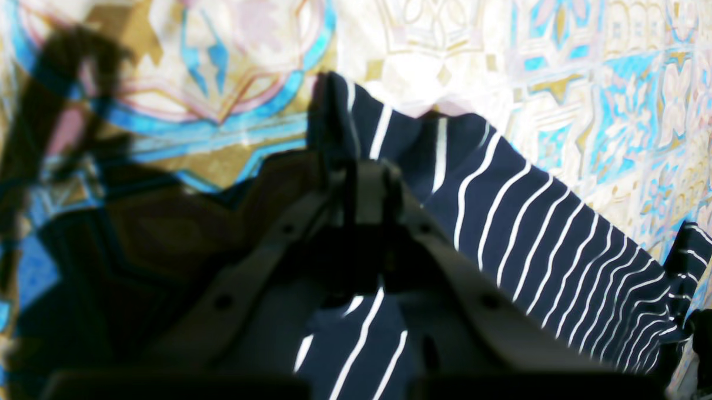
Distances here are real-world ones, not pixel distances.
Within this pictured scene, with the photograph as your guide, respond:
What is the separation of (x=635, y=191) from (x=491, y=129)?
19.0 cm

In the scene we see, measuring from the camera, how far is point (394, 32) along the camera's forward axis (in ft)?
0.371

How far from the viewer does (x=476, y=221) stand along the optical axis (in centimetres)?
15.3

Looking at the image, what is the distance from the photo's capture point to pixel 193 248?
0.321 feet

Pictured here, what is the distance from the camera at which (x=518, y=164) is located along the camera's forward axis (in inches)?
6.16

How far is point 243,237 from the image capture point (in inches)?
4.11

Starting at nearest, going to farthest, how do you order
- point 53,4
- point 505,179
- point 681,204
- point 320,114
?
point 53,4, point 320,114, point 505,179, point 681,204

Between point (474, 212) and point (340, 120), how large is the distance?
0.268 feet

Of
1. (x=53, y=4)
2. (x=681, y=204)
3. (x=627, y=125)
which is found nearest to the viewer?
(x=53, y=4)

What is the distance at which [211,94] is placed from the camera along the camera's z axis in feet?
0.296

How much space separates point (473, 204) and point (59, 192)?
0.145 metres

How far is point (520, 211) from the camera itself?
16.8 centimetres

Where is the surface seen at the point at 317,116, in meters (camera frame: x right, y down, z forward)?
(-0.013, -0.028, 0.107)

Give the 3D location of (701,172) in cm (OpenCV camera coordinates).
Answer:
(35.7, -2.9, 31.5)

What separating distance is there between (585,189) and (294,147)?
0.198 meters

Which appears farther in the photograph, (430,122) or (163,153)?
(430,122)

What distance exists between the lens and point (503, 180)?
15.3cm

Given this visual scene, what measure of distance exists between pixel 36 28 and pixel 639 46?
0.290 meters

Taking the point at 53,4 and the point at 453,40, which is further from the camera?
the point at 453,40

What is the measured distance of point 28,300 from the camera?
83mm

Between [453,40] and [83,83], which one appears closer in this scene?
[83,83]

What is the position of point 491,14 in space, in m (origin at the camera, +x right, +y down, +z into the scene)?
(0.058, -0.078, 0.133)

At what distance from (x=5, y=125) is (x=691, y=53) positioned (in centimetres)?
39.9
